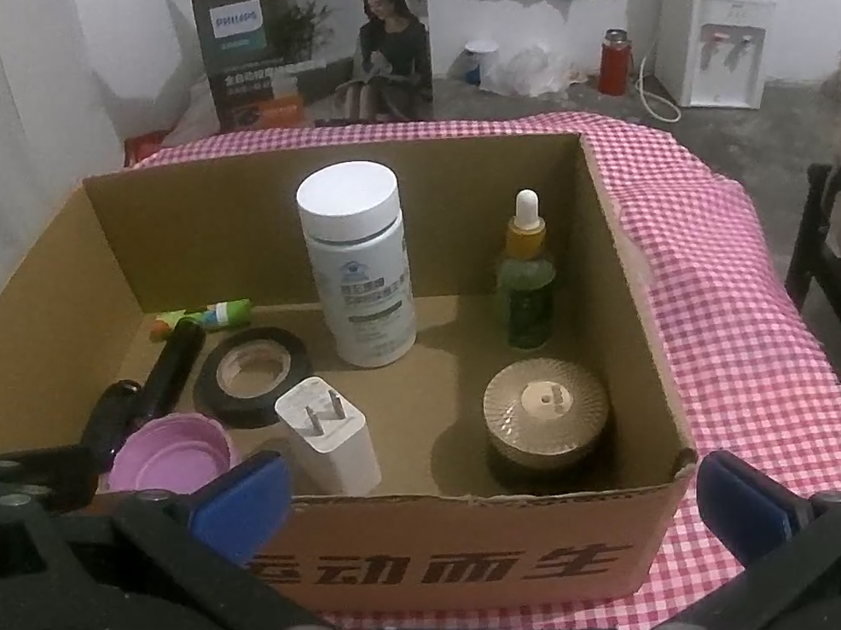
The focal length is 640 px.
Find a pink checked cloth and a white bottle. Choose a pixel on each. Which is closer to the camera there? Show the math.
Pink checked cloth: at (739, 372), depth ≈ 34.1 cm
White bottle: at (357, 260), depth ≈ 30.1 cm
Comparison: 30.1 < 34.1
Closer: white bottle
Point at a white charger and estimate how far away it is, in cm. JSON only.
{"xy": [328, 435], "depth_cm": 26.1}
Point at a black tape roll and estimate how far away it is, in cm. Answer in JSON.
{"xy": [253, 372], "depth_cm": 34.1}
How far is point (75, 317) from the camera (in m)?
0.31
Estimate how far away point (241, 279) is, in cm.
37.5
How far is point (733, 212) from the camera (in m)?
0.46
